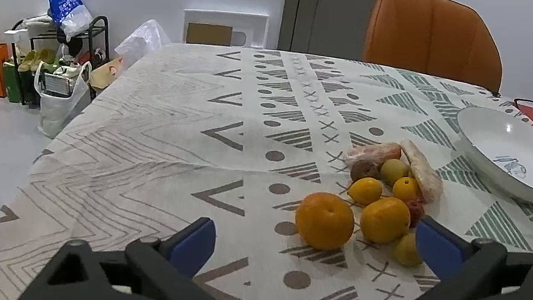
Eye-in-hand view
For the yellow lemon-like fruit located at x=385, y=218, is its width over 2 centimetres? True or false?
true

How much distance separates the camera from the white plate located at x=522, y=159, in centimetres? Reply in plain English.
From the lens, the white plate located at x=522, y=159 is about 40.3 centimetres away.

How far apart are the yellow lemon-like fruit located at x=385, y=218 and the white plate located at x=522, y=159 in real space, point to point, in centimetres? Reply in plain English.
From the yellow lemon-like fruit located at x=385, y=218 to the white plate located at x=522, y=159 it is 29.5 centimetres.

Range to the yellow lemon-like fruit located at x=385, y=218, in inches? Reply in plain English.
Looking through the camera, the yellow lemon-like fruit located at x=385, y=218 is about 9.1 inches away.

